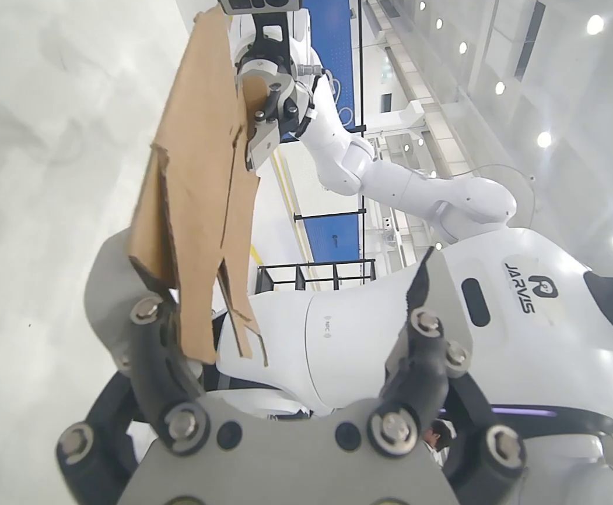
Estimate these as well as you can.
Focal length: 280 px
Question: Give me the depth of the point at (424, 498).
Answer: 5.1 cm

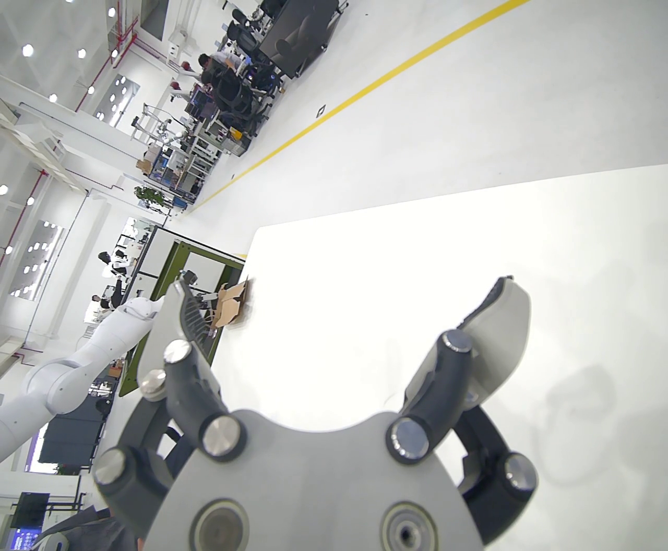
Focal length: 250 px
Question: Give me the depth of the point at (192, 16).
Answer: 477.4 cm

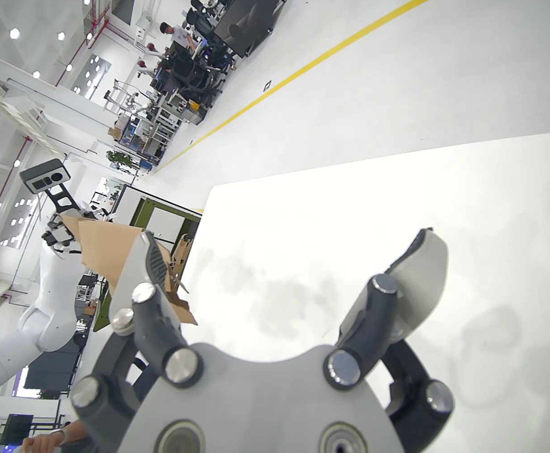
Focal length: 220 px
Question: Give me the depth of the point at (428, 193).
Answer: 28.0 cm

